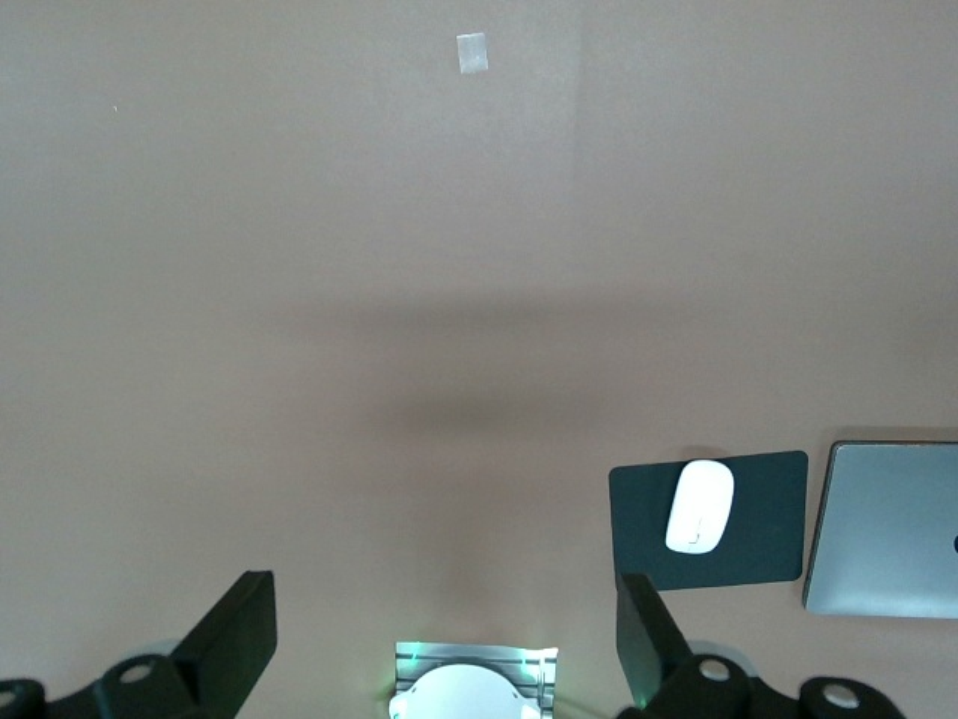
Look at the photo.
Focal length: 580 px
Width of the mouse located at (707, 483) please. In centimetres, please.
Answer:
5.8 centimetres
